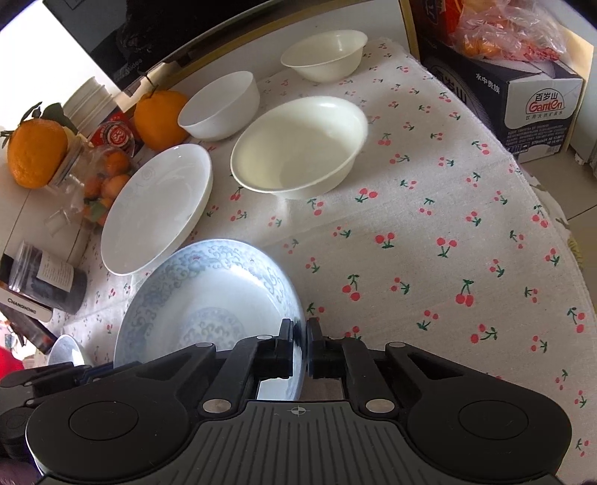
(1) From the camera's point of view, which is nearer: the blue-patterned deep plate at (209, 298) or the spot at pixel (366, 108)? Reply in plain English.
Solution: That's the blue-patterned deep plate at (209, 298).
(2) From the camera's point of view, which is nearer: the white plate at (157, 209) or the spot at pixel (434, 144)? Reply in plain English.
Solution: That's the spot at pixel (434, 144).
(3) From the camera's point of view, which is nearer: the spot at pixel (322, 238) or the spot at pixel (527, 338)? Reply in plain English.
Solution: That's the spot at pixel (527, 338).
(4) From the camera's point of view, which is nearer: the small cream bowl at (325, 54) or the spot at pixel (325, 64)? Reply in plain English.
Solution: That's the spot at pixel (325, 64).
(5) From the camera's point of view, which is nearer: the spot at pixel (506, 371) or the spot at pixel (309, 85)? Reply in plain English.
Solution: That's the spot at pixel (506, 371).
